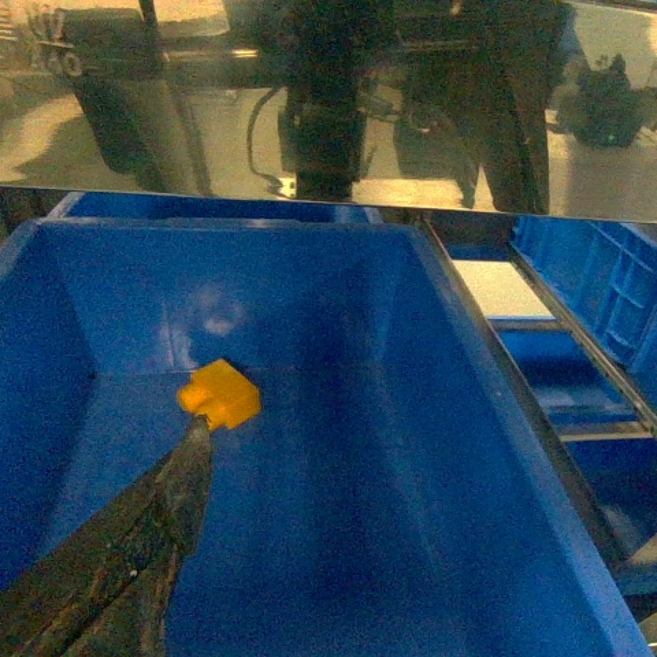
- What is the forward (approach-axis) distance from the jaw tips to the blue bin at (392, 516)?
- Approx. 0.261 m.
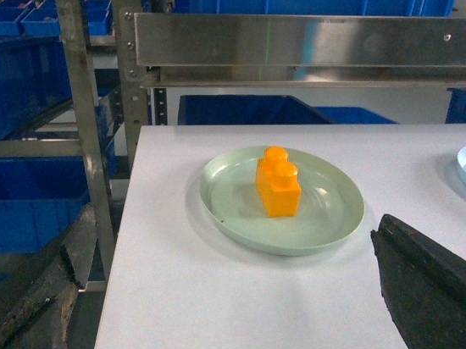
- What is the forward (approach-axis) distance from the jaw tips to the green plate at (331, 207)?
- Approx. 0.221 m.
